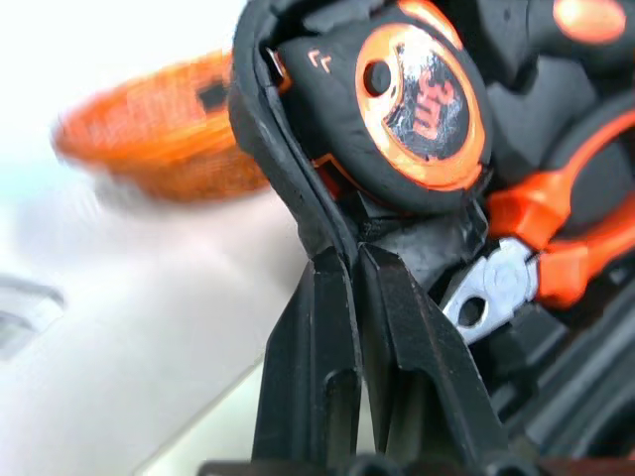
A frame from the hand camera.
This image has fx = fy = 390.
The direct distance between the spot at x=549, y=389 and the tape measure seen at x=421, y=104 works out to 9 centimetres.
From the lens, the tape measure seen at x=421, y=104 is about 10 centimetres away.
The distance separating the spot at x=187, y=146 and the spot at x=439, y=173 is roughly 18 centimetres.
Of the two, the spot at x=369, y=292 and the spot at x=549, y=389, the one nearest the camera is the spot at x=369, y=292.
